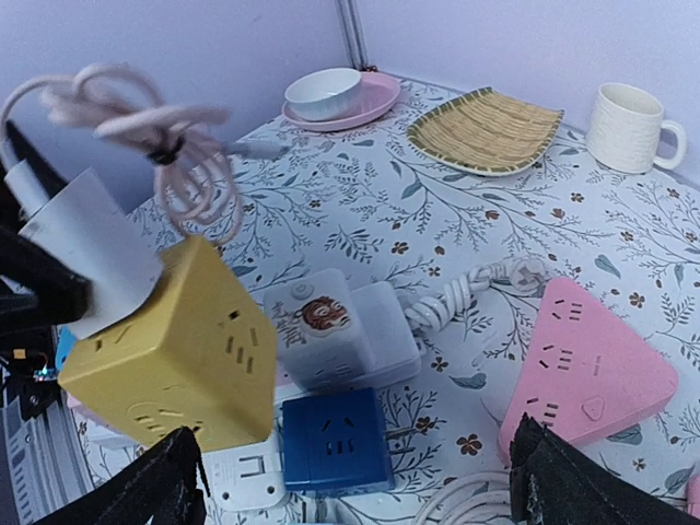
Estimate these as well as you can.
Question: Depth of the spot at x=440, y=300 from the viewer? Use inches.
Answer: 11.5 in

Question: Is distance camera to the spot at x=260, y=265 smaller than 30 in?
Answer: yes

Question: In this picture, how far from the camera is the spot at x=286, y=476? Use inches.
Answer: 7.3 in

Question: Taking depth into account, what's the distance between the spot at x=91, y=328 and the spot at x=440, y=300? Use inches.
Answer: 9.8 in

